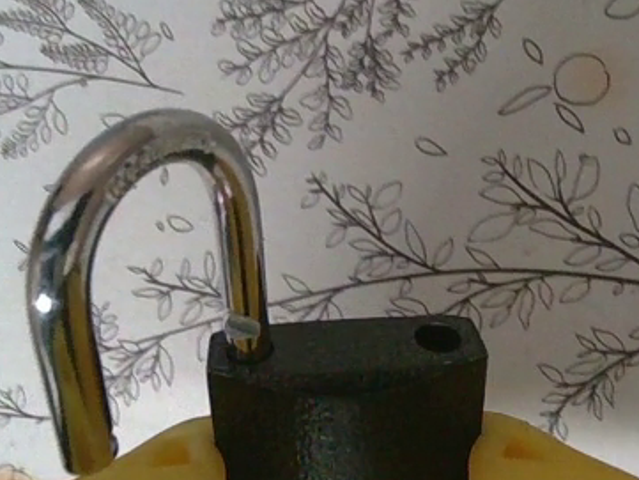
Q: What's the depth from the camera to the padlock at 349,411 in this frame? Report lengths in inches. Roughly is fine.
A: 3 inches.
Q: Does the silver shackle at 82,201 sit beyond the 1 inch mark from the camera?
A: Yes.
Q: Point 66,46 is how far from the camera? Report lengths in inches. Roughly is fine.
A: 5 inches.
